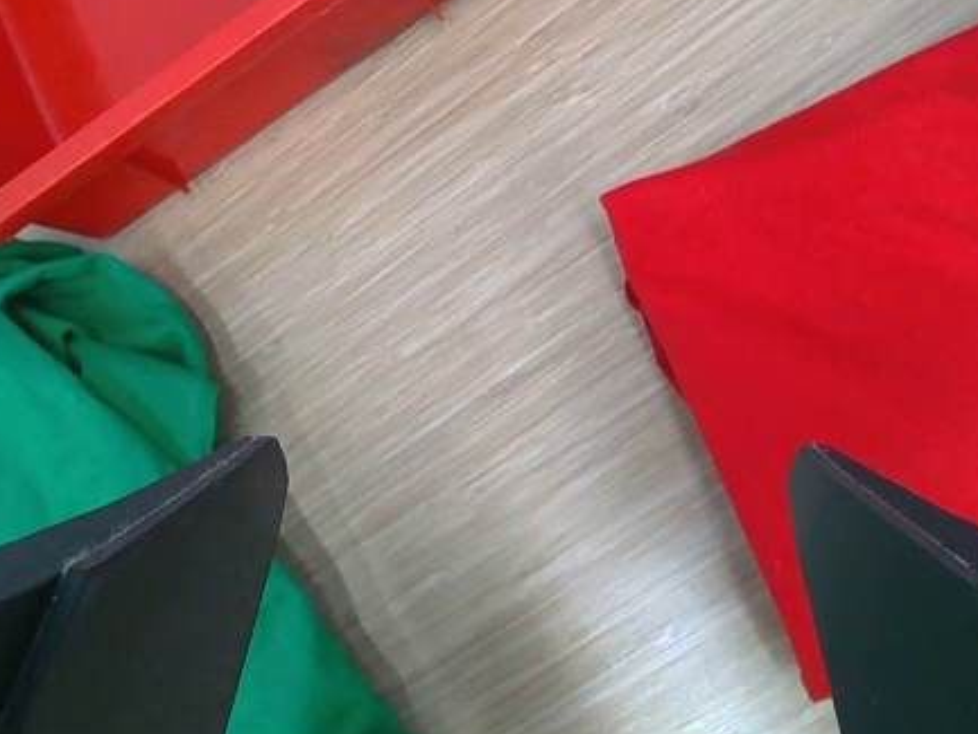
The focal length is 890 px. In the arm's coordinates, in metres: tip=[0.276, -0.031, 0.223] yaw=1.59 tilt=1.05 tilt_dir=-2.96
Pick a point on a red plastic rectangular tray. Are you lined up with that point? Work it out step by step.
Red plastic rectangular tray: at (77, 50)
Spot straight below the gripper: (687, 482)
Error right in the picture ≈ -0.304 m
Error up in the picture ≈ 0.219 m
Picture right, in the arm's axes = (cos(yaw), sin(yaw)) = (cos(1.59), sin(1.59)) = (-0.019, 1.000)
Picture up, in the arm's axes = (-sin(yaw), cos(yaw)) = (-1.000, -0.019)
Move = error right · picture right + error up · picture up = -0.304 · (-0.019, 1.000) + 0.219 · (-1.000, -0.019) = (-0.213, -0.308) m
Target = tip + move = (0.276, -0.031) + (-0.213, -0.308) = (0.063, -0.339) m
Length of the move = √((-0.213)² + (-0.308)²) = 0.374 m
Lined up (within 0.02 m)? 0.374 ≥ 0.02, so no
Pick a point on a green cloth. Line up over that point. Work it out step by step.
Green cloth: at (37, 382)
Spot straight below the gripper: (687, 482)
Error right in the picture ≈ -0.233 m
Error up in the picture ≈ 0.036 m
Picture right, in the arm's axes = (cos(yaw), sin(yaw)) = (cos(1.59), sin(1.59)) = (-0.019, 1.000)
Picture up, in the arm's axes = (-sin(yaw), cos(yaw)) = (-1.000, -0.019)
Move = error right · picture right + error up · picture up = -0.233 · (-0.019, 1.000) + 0.036 · (-1.000, -0.019) = (-0.032, -0.234) m
Target = tip + move = (0.276, -0.031) + (-0.032, -0.234) = (0.244, -0.265) m
Length of the move = √((-0.032)² + (-0.234)²) = 0.236 m
Lined up before the move (within 0.02 m)? 0.236 ≥ 0.02, so no
